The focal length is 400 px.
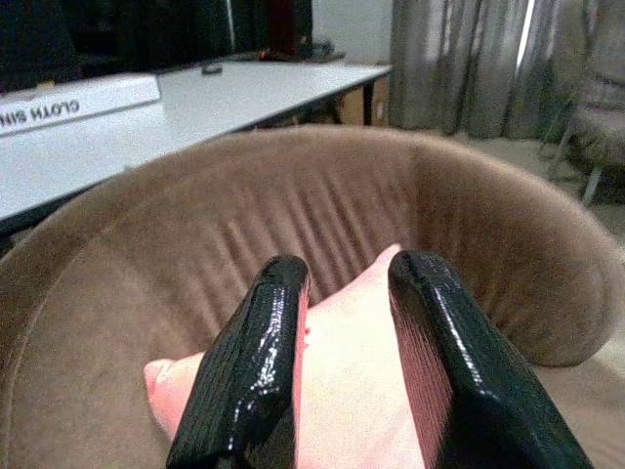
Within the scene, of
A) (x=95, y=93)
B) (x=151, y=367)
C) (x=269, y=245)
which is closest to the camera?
(x=151, y=367)

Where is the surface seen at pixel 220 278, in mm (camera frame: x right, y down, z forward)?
(-121, 59, 519)

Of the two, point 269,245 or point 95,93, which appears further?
point 95,93

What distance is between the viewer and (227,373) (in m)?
0.061

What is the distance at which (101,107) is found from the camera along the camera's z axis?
0.876m

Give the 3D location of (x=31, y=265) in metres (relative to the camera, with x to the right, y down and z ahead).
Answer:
(-0.284, 0.032, 0.403)

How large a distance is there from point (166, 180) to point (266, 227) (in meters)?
0.145

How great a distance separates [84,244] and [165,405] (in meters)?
0.196

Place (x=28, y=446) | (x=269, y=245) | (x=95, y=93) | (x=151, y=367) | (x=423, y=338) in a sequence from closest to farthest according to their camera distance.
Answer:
(x=423, y=338) < (x=28, y=446) < (x=151, y=367) < (x=269, y=245) < (x=95, y=93)

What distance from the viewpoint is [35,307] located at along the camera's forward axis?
1.237 ft

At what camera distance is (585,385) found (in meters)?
0.587

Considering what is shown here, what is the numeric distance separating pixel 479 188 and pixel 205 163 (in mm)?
410

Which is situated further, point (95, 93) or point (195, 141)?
point (95, 93)

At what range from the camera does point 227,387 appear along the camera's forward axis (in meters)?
0.059

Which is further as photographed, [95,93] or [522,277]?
[95,93]

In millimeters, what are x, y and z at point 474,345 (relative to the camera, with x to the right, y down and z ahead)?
(25, 18, 63)

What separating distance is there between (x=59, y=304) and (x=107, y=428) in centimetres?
12.7

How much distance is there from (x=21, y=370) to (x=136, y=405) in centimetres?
11.0

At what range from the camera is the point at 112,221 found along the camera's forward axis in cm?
46.3

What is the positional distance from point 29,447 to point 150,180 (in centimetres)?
30.6

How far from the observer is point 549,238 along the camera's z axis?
574 mm

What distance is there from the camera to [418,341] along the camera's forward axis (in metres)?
0.076

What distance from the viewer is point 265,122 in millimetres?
773
